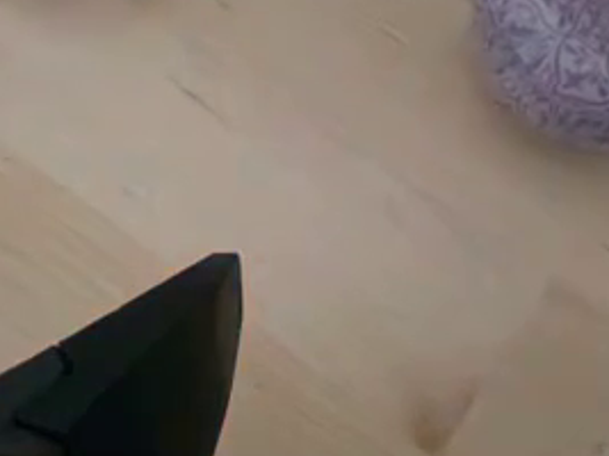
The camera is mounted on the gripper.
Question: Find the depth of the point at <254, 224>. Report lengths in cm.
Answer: 17.4 centimetres.

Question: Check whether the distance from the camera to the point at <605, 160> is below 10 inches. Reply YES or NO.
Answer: YES.

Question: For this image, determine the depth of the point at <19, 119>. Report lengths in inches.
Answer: 7.3 inches.

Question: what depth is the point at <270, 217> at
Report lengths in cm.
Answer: 17.4 centimetres.

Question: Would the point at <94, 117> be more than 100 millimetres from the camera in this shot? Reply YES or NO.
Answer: YES.

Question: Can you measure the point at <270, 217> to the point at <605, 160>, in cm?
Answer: 7.9 centimetres.

